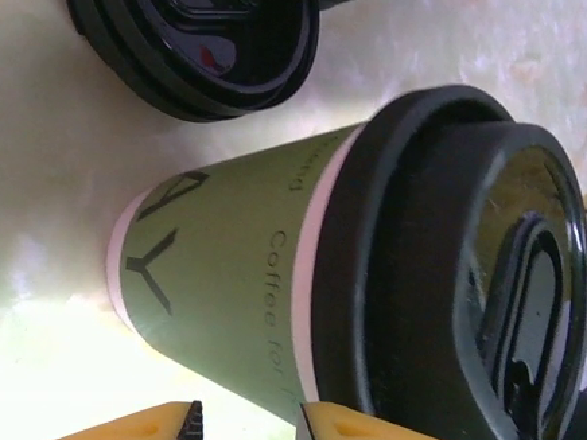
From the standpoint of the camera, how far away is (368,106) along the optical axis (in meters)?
0.279

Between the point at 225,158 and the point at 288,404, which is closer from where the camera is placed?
the point at 288,404

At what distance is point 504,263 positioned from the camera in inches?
4.22

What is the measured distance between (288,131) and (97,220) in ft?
0.324

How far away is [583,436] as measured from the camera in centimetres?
35.5

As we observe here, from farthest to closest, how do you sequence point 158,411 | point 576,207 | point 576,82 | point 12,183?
1. point 576,82
2. point 12,183
3. point 576,207
4. point 158,411

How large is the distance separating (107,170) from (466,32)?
27.7 centimetres

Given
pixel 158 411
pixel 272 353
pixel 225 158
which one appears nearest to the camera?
pixel 158 411

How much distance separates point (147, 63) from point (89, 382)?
4.04 inches

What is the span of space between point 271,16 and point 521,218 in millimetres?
121

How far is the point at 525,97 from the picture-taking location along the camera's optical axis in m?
0.433

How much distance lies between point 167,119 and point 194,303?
8.5 centimetres

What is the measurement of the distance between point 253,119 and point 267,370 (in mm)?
131

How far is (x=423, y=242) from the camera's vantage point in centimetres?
9.0

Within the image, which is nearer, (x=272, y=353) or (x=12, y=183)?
(x=272, y=353)

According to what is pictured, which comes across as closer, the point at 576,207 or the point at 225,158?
the point at 576,207

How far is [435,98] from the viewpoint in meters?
0.109

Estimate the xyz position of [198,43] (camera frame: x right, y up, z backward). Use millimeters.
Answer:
(-32, 59, -175)

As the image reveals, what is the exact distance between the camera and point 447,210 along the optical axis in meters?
0.090

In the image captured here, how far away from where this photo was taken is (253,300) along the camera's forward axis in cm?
11.0

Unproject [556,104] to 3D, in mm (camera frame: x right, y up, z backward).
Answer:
(230, 101, -487)

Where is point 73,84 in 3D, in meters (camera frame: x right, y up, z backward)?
(-0.069, 0.043, -0.161)

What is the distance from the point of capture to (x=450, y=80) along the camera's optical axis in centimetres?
34.3
